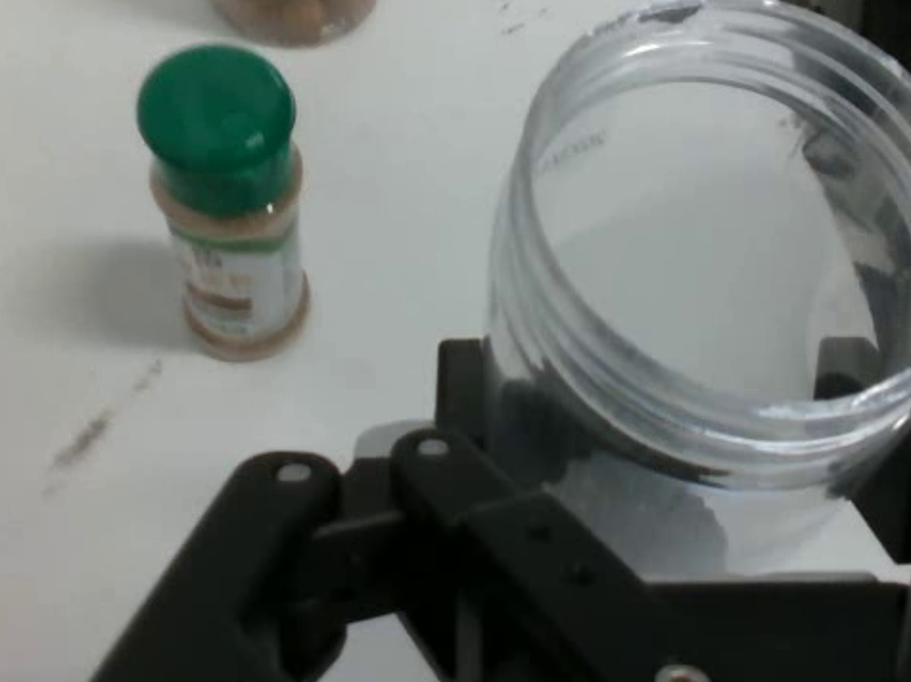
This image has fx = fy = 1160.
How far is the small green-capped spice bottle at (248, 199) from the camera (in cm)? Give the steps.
Real span ≈ 3.3 cm
Edges: (162, 210), (297, 194)
Span in the image = √((297 − 162)² + (210 − 194)²) = 136 px
Depth = focal length × real span ÷ span in the image = 1160 × 3.3 ÷ 136 = 28.1 cm
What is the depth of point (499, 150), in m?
0.395
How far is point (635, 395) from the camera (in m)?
0.146
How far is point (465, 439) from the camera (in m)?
0.148
